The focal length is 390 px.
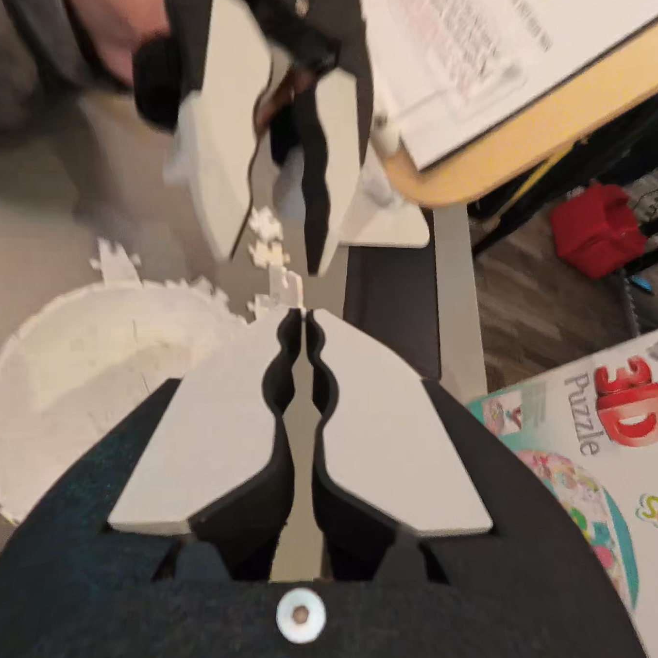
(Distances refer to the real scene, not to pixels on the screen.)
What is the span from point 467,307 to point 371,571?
1.029 ft

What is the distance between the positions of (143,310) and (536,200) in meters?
0.867

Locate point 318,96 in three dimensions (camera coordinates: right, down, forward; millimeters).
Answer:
(-6, -101, 176)

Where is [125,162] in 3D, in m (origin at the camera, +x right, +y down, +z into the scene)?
(-0.175, -0.140, 0.328)

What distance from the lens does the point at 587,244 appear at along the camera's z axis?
2143mm

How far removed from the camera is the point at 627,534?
0.214m

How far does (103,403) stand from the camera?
0.192 m

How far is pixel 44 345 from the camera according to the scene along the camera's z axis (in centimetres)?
17.3

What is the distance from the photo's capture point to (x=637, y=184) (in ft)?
10.408

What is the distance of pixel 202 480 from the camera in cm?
6.7

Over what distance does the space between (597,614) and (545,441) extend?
0.249 meters

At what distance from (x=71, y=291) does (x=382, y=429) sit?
0.870ft

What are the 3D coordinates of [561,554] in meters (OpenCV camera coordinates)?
(0.035, 0.035, 0.061)

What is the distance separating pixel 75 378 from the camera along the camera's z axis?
0.184 m

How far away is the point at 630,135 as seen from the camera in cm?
91.3

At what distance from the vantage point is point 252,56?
15.3cm
